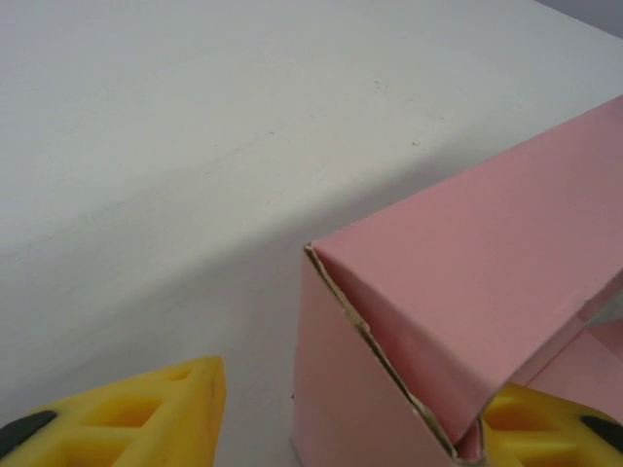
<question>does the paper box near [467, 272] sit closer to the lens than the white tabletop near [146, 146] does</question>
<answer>yes</answer>
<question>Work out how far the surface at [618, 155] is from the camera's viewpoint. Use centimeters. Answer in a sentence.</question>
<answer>The z-distance from the camera to the surface at [618, 155] is 10.3 centimeters.</answer>
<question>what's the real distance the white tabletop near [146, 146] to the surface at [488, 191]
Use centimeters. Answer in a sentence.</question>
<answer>The distance of the white tabletop near [146, 146] from the surface at [488, 191] is about 19.3 centimeters.</answer>
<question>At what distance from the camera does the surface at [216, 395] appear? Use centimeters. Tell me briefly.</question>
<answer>The surface at [216, 395] sits 8.8 centimeters from the camera.</answer>
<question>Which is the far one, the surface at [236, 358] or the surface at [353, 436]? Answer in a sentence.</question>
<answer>Between the surface at [236, 358] and the surface at [353, 436], the greater distance from the camera belongs to the surface at [236, 358].</answer>
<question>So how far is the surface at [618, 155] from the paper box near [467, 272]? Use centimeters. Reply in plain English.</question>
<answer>Straight-line distance, the surface at [618, 155] to the paper box near [467, 272]: 7.1 centimeters.</answer>
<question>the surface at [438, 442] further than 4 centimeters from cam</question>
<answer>yes</answer>
